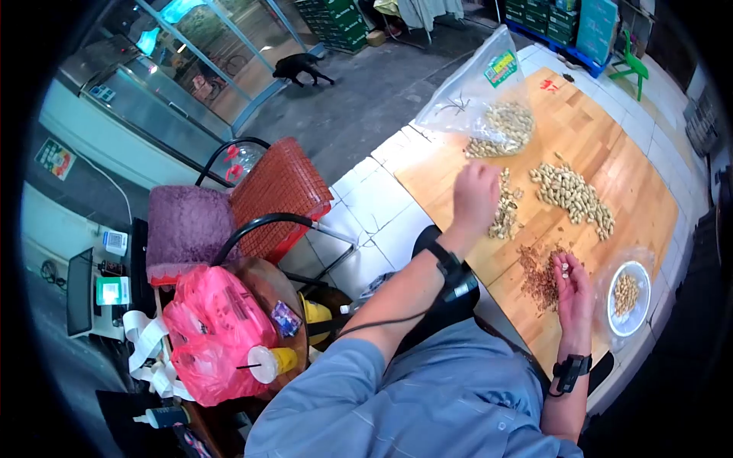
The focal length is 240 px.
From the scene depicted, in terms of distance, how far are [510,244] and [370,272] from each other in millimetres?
837

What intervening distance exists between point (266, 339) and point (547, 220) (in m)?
0.811

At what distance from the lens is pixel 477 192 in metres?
0.380

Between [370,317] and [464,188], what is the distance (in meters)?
0.271

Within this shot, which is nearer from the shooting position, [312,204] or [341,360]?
[341,360]

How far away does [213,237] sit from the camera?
80.8 cm

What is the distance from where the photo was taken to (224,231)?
0.885 m

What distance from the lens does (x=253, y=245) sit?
902mm

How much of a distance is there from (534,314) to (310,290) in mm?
1123

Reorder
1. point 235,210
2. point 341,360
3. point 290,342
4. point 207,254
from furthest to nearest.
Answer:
point 235,210, point 207,254, point 290,342, point 341,360

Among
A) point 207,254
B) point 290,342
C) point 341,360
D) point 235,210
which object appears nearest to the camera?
point 341,360

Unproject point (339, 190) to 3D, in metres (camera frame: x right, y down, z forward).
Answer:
(-0.249, -0.223, 1.406)

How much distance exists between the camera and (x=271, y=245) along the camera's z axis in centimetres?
87.3

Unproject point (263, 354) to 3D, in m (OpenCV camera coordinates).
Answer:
(-0.291, 0.318, 0.474)

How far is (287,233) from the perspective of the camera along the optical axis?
33.46 inches

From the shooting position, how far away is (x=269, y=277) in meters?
0.659

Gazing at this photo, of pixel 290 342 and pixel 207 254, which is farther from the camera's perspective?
pixel 207 254

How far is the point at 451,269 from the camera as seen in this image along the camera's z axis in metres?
0.378

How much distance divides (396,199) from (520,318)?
0.911 meters

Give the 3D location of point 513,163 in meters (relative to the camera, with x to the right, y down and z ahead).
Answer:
(0.363, -0.175, 0.546)

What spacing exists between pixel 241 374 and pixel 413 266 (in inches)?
21.89

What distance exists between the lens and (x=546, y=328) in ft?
1.347
